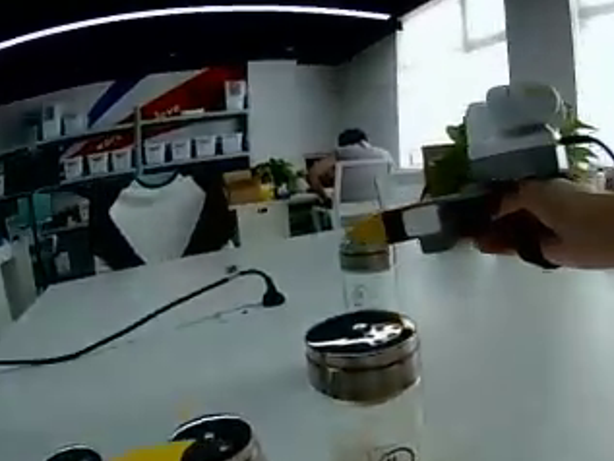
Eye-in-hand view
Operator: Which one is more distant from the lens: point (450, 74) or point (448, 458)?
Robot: That's point (450, 74).
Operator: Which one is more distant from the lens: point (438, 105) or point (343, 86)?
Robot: That's point (343, 86).
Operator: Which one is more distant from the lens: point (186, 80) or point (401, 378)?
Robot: That's point (186, 80).
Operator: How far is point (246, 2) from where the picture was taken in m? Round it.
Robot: Roughly 3.3 m.
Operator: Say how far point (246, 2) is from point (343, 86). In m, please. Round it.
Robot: It comes to 2.3 m.
